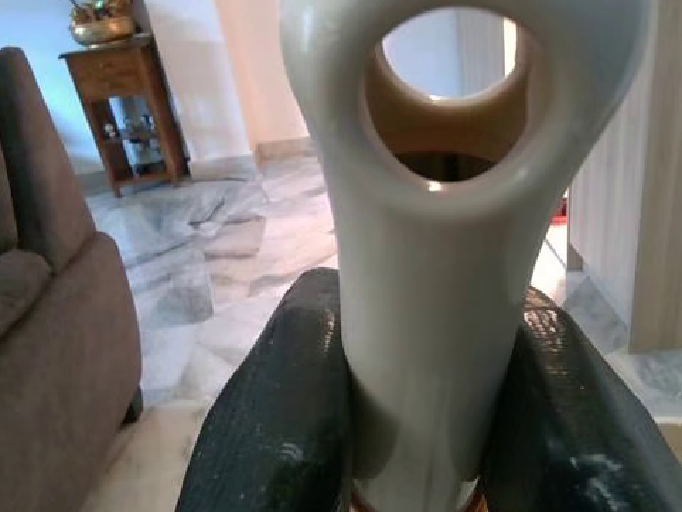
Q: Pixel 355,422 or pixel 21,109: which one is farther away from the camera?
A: pixel 21,109
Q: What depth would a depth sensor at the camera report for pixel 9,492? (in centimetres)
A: 84.0 centimetres
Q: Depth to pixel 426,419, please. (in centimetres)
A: 6.8 centimetres
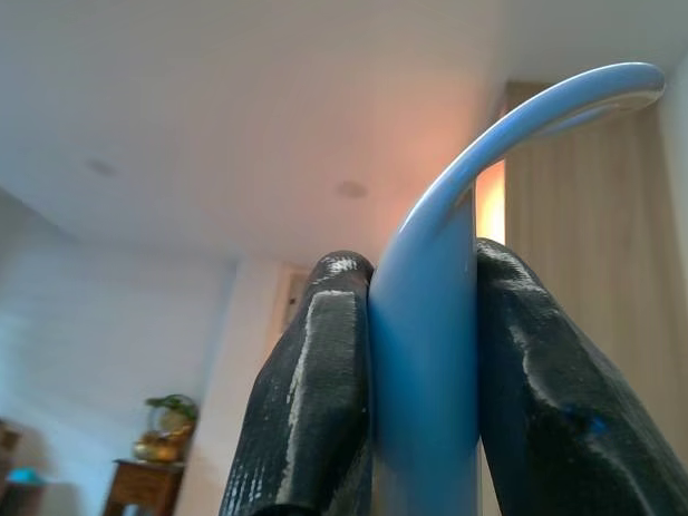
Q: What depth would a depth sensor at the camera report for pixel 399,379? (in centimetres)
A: 7.4 centimetres
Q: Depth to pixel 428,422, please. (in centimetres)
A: 7.4 centimetres
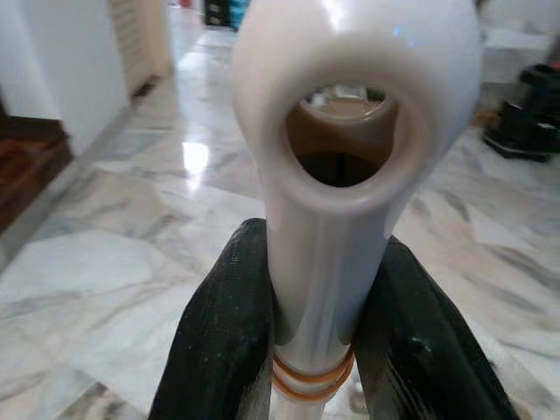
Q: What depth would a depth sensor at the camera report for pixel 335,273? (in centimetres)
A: 6.2 centimetres
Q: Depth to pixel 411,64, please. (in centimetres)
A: 6.4 centimetres
